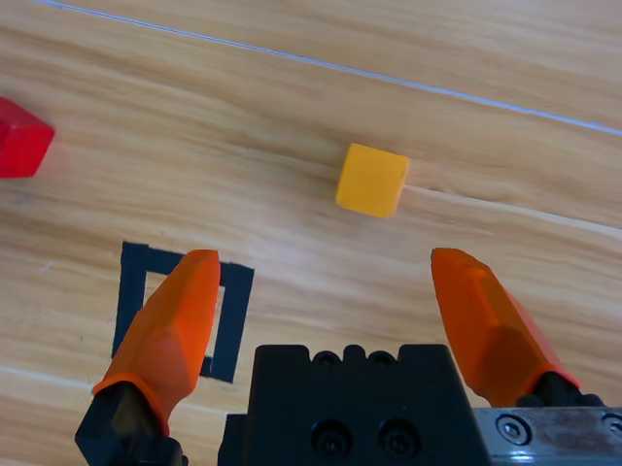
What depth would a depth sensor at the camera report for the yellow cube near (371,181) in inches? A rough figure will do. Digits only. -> 9
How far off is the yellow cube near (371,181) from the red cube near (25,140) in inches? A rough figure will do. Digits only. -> 9
